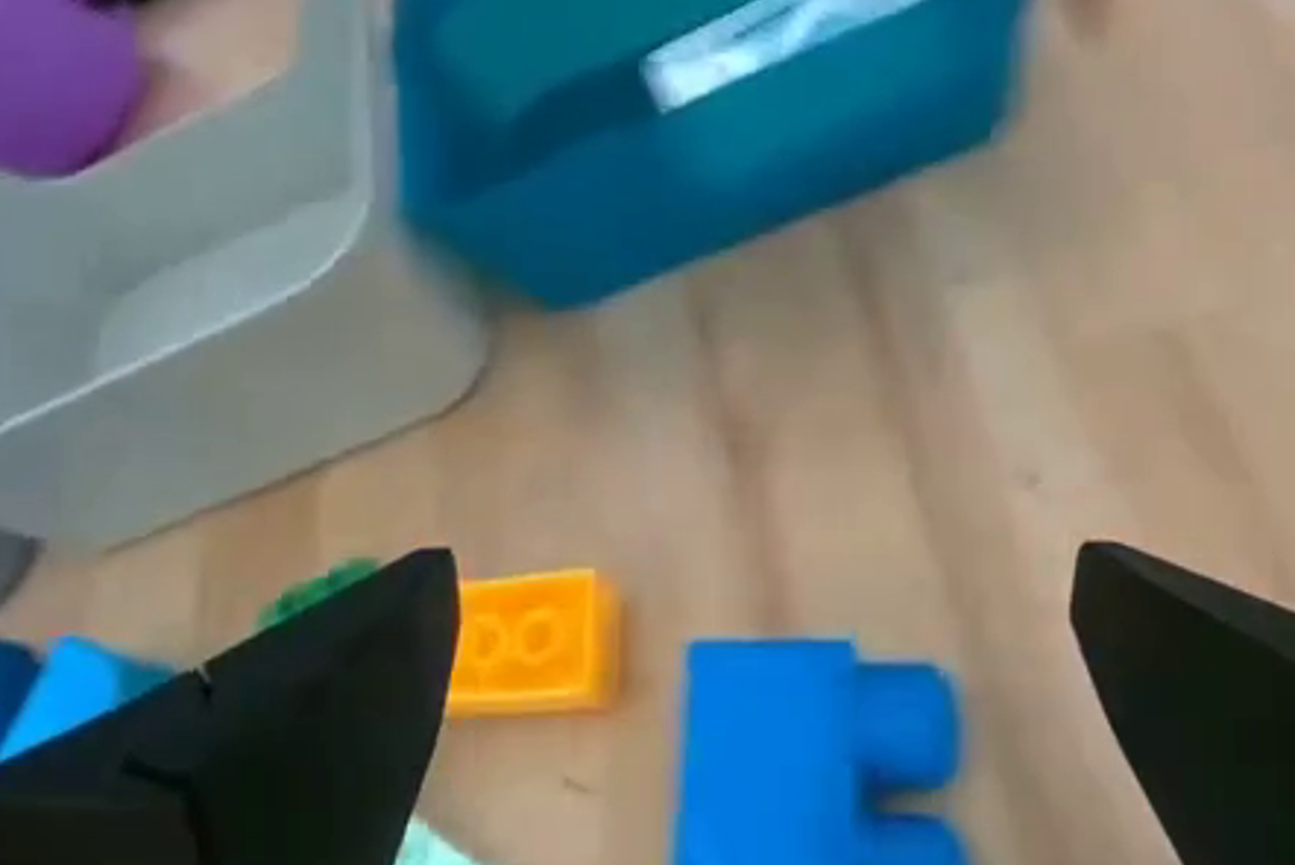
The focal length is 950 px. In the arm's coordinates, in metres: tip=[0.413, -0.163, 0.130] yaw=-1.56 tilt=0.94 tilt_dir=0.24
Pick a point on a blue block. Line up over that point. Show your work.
Blue block: at (815, 766)
Spot straight below the gripper: (879, 775)
Error right in the image: about -0.013 m
Error up in the image: about 0.000 m
Image right, in the arm's axes = (cos(yaw), sin(yaw)) = (cos(-1.56), sin(-1.56)) = (0.011, -1.000)
Image up, in the arm's axes = (-sin(yaw), cos(yaw)) = (1.000, 0.011)
Move = error right * image right + error up * image up = -0.013 * (0.011, -1.000) + 0.000 * (1.000, 0.011) = (0.000, 0.013) m
Target = tip + move = (0.413, -0.163) + (0.000, 0.013) = (0.413, -0.150) m
Length of the move = sqrt(0.000^2 + 0.013^2) = 0.013 m
Lined up before moving (within 0.02 m)? 0.013 < 0.02, so yes
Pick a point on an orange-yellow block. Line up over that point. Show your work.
Orange-yellow block: at (522, 643)
Spot straight below the gripper: (879, 775)
Error right in the image: about -0.089 m
Error up in the image: about 0.038 m
Image right, in the arm's axes = (cos(yaw), sin(yaw)) = (cos(-1.56), sin(-1.56)) = (0.011, -1.000)
Image up, in the arm's axes = (-sin(yaw), cos(yaw)) = (1.000, 0.011)
Move = error right * image right + error up * image up = -0.089 * (0.011, -1.000) + 0.038 * (1.000, 0.011) = (0.037, 0.089) m
Target = tip + move = (0.413, -0.163) + (0.037, 0.089) = (0.450, -0.074) m
Length of the move = sqrt(0.037^2 + 0.089^2) = 0.096 m
Lined up before moving (within 0.02 m)? 0.096 >= 0.02, so no
